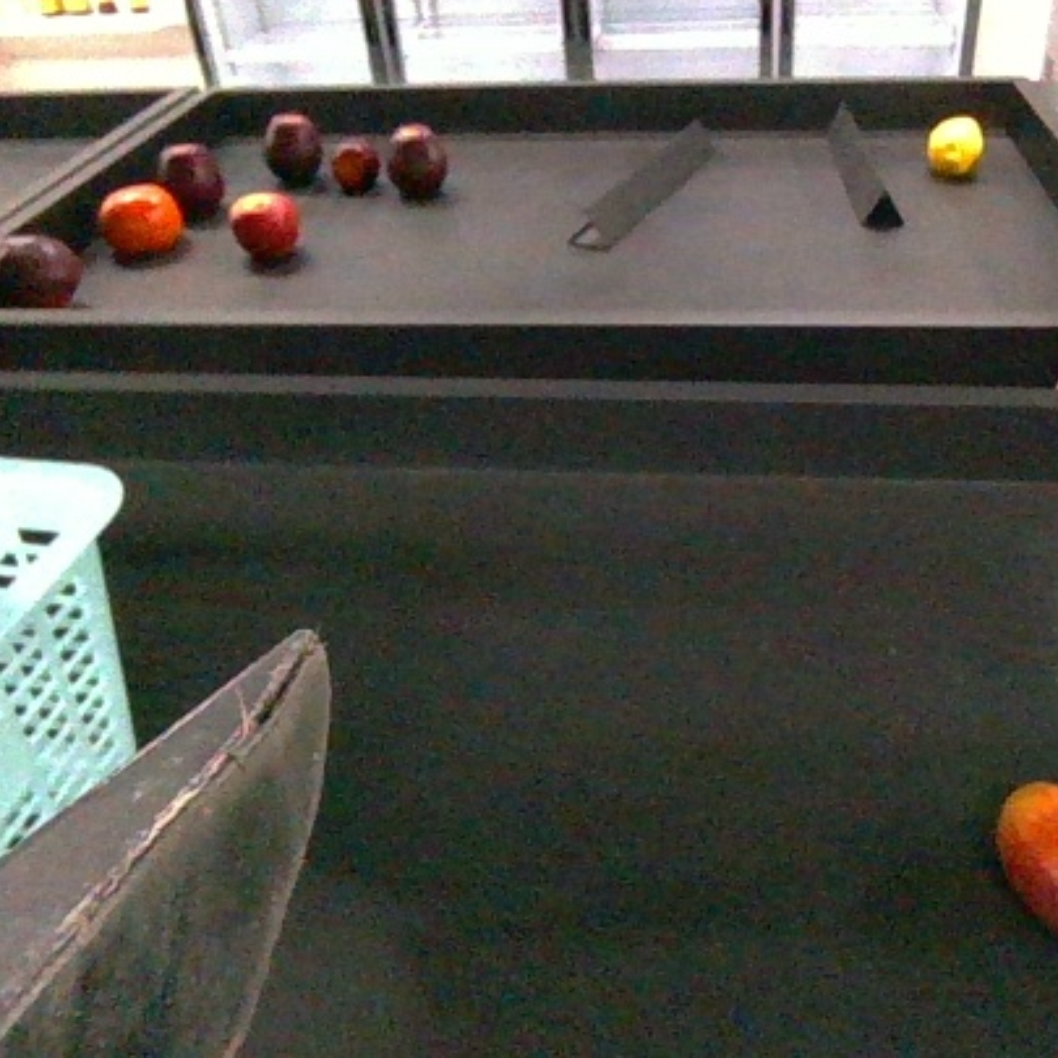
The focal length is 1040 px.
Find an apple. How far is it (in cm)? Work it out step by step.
Position in the image: (265, 220)
Endpoints: (265, 192), (265, 262)
Span in pixels = 262 - 192 = 70 px
Physical span ≈ 7.8 cm
Depth = focal length * physical span / span in pixels = 1040 * 7.8 / 70 = 115.9 cm
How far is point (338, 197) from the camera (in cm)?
134.2
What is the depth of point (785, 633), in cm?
67.8
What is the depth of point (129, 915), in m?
0.07
